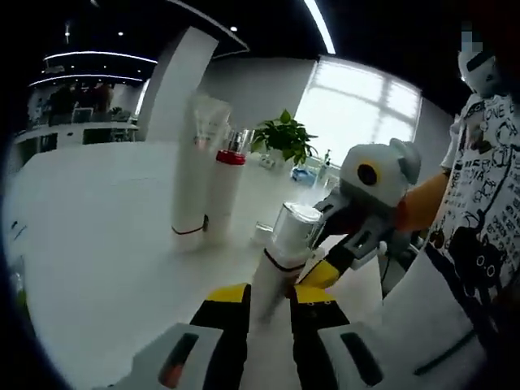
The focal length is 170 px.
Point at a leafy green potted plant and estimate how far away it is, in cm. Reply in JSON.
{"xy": [284, 137], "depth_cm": 96.4}
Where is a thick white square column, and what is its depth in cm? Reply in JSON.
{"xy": [166, 85], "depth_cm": 165.9}
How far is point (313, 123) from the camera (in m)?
2.151
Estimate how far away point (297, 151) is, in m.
0.971
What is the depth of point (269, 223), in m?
0.353
